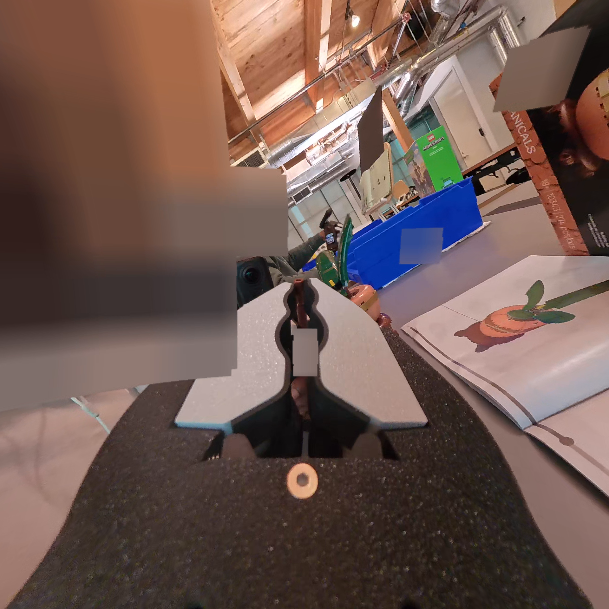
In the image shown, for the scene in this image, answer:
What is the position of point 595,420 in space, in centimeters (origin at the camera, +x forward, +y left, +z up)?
(12.4, -14.2, -5.6)

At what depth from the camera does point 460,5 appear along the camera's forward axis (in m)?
3.508

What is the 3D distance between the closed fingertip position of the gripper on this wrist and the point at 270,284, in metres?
0.157

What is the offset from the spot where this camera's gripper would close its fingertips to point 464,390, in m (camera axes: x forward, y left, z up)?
(0.047, -0.121, -0.074)

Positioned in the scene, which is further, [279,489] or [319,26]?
[319,26]

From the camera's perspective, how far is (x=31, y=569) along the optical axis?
0.437ft

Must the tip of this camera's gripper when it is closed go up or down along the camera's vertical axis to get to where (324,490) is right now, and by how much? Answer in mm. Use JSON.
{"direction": "down", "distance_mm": 45}

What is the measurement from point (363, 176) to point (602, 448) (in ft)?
4.639

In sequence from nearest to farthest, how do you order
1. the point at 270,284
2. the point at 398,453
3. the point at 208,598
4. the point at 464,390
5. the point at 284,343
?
the point at 208,598 < the point at 398,453 < the point at 284,343 < the point at 464,390 < the point at 270,284

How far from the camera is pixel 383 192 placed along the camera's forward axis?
3.667ft

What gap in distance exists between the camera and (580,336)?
0.544 ft

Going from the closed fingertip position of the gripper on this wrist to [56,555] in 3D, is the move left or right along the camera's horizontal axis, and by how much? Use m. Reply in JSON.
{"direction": "left", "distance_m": 0.041}

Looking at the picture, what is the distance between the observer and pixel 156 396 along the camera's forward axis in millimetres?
69

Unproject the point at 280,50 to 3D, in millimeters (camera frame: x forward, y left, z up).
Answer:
(3535, 327, 3513)

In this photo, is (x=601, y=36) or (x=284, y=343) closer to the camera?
(x=284, y=343)

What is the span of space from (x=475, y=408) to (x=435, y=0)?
506.6cm

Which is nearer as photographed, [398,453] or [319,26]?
[398,453]

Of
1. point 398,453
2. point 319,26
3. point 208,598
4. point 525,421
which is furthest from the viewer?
point 319,26

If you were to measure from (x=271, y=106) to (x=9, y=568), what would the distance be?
564.1cm

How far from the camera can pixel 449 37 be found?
162.85 inches

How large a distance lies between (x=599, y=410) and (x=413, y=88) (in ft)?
21.134

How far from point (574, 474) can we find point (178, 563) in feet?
0.532

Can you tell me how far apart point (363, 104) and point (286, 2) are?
2.007 meters

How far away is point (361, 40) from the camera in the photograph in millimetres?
3827

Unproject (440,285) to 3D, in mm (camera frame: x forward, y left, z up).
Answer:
(391, -207, 28)

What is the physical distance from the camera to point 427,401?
0.225ft

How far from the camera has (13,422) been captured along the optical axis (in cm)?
17.6
